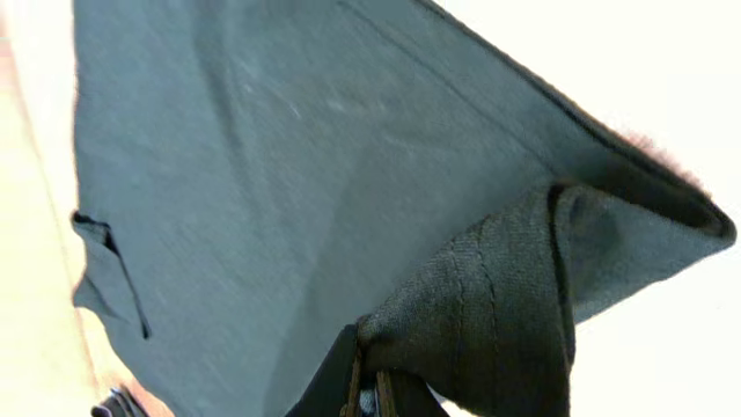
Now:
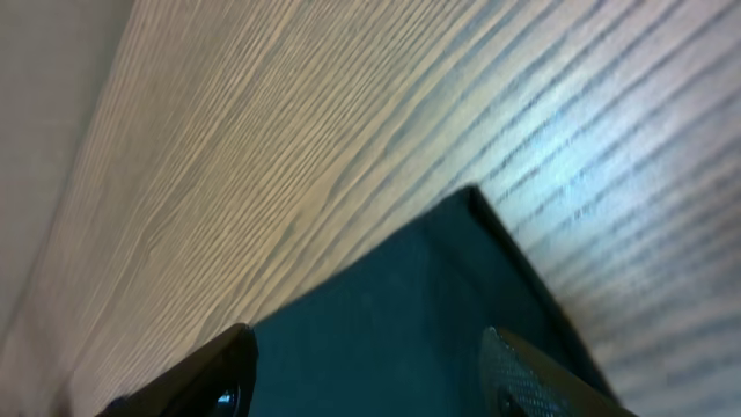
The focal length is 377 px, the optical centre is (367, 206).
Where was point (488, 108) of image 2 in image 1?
out of view
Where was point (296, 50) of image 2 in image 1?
out of view
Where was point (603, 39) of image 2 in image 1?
out of view
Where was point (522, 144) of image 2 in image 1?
out of view
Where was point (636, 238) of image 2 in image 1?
out of view
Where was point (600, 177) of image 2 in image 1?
out of view
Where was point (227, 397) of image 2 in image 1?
on the gripper
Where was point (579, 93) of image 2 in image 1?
out of view
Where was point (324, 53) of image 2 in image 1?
out of view
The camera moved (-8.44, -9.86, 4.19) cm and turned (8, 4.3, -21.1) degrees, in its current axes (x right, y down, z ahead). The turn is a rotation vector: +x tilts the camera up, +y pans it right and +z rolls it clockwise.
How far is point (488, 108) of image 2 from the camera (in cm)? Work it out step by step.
In image 1: out of view, so can't triangulate
Estimated depth ~ 14.7 cm
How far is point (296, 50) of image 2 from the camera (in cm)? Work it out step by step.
In image 1: out of view, so can't triangulate
Estimated depth ~ 20.7 cm
